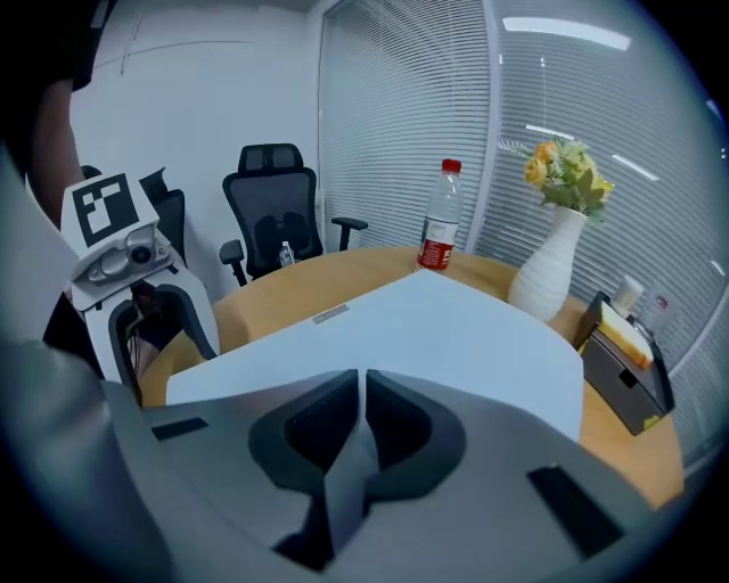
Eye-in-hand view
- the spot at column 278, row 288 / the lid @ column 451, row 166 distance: 37 centimeters
